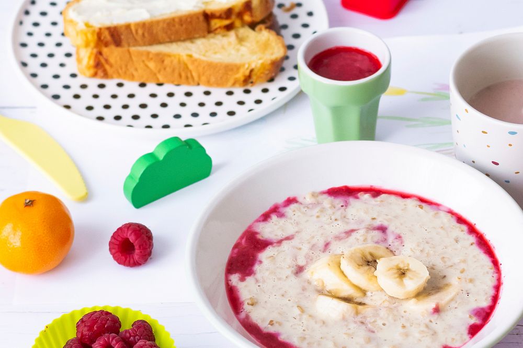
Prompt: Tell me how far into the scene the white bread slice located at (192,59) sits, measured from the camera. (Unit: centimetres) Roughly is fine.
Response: Its depth is about 66 cm.

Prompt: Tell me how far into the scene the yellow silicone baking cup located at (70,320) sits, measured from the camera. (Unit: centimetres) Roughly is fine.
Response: Its depth is about 52 cm.

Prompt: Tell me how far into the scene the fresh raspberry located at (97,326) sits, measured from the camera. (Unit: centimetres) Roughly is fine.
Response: Its depth is about 49 cm.

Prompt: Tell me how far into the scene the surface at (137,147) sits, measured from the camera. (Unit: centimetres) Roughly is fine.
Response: Its depth is about 62 cm.

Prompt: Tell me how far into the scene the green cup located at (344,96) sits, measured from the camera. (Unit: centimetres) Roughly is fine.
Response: Its depth is about 57 cm.

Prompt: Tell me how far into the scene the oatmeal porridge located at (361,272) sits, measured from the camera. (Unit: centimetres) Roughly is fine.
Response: Its depth is about 49 cm.

